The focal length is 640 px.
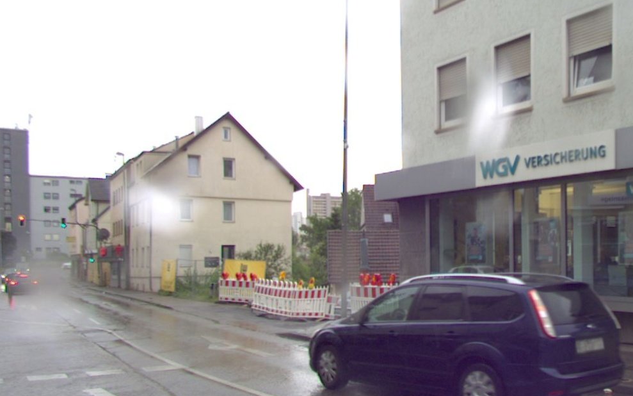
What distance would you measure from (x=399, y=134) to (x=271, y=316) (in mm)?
9647

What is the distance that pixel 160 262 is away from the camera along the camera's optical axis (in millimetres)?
42480

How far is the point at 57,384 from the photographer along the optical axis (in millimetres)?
9422

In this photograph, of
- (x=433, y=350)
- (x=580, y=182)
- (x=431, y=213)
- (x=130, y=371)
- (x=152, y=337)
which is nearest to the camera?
(x=433, y=350)

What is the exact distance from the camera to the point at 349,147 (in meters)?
19.5

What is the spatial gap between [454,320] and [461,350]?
1.17 feet

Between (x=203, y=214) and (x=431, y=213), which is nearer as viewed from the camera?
(x=431, y=213)

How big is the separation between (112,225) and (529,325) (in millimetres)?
57271

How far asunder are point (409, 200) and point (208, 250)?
97.6 feet

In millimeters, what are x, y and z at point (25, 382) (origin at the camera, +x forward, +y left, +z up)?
(9616, 4104, -2581)

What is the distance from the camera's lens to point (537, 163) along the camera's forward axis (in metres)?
11.5

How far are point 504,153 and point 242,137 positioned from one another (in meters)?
34.5

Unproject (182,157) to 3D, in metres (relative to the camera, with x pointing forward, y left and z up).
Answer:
(43.67, 8.52, 2.47)

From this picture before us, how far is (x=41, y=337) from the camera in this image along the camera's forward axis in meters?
17.6

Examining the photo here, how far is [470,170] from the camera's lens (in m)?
13.1

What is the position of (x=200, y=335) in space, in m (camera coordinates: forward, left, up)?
(42.86, 7.48, -8.81)

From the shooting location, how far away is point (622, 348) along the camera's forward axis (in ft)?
17.5

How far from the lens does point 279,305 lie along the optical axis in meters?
22.5

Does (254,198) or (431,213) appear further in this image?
(254,198)

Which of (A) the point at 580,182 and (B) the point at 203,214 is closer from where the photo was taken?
(A) the point at 580,182

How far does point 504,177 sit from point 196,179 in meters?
33.8

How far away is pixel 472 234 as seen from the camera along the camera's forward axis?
13.7 m

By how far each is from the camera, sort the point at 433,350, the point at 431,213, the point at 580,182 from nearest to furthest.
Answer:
the point at 433,350 → the point at 580,182 → the point at 431,213
